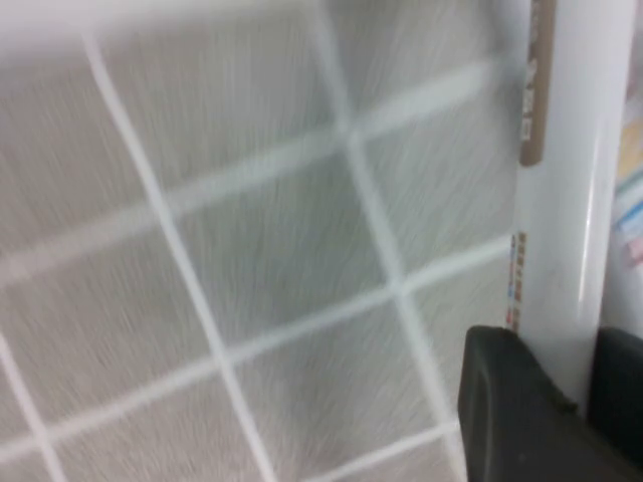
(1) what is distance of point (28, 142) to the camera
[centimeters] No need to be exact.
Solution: around 14 centimeters
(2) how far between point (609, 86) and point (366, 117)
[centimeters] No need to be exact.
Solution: around 6 centimeters
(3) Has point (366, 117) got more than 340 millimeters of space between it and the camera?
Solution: nope
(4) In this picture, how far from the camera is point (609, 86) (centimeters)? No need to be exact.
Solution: around 9 centimeters
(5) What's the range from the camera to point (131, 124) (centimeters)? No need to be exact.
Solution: around 14 centimeters
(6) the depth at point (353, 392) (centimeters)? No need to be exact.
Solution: around 15 centimeters
